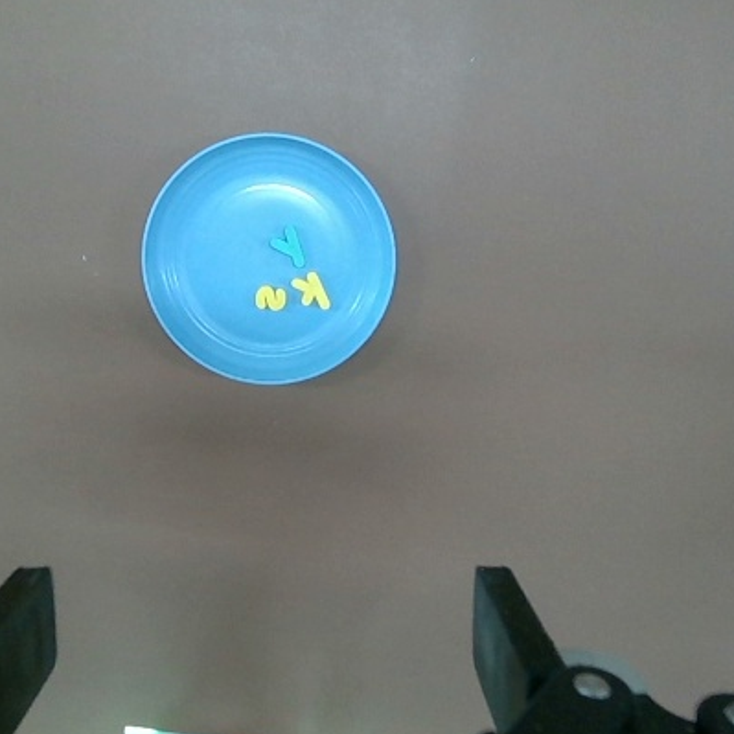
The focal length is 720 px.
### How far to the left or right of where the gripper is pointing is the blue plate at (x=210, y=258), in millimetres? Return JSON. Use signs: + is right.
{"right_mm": -71}

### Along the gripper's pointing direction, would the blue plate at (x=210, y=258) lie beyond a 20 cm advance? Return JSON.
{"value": true}

